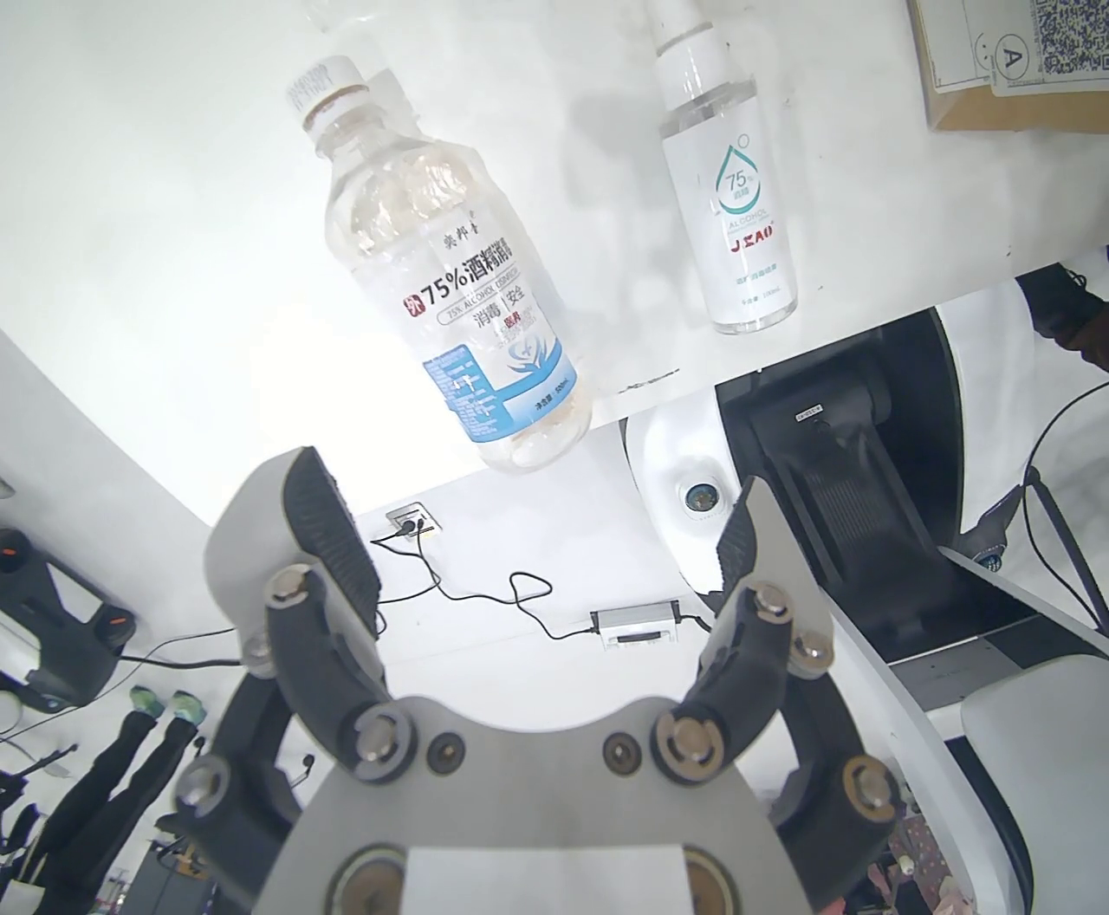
If tape were laid horizontally from the left edge of the picture, which would it reach using less tape, the large bottle at x=450, y=295 or the small spray bottle at x=737, y=200?
Answer:
the large bottle
Coming at the large bottle at x=450, y=295 from the same side as the small spray bottle at x=737, y=200: is that the right or left in the camera image?
Answer:
right
